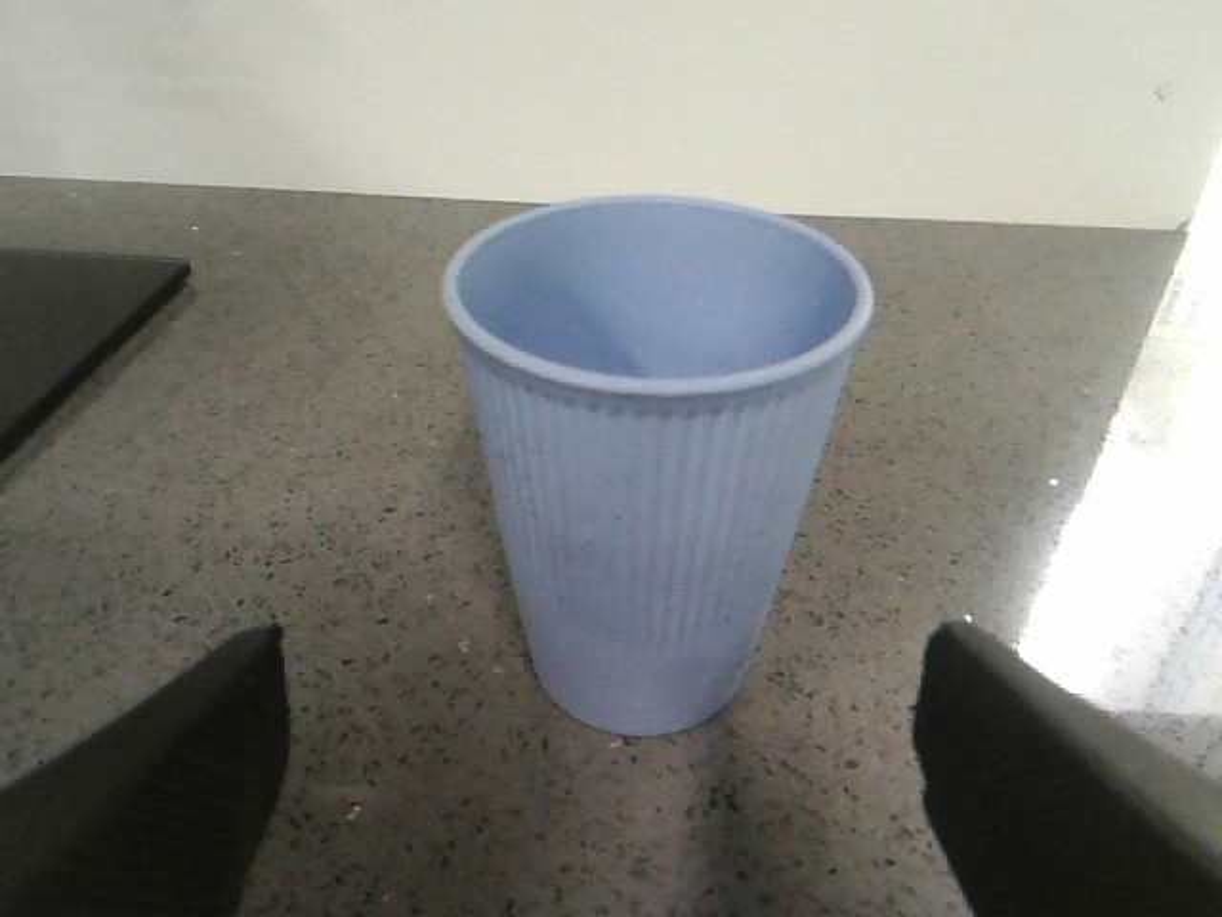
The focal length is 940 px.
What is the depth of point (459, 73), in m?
0.455
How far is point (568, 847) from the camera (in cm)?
20.1
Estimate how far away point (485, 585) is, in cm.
26.4
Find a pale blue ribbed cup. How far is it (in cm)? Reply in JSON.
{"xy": [659, 342], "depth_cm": 23.2}
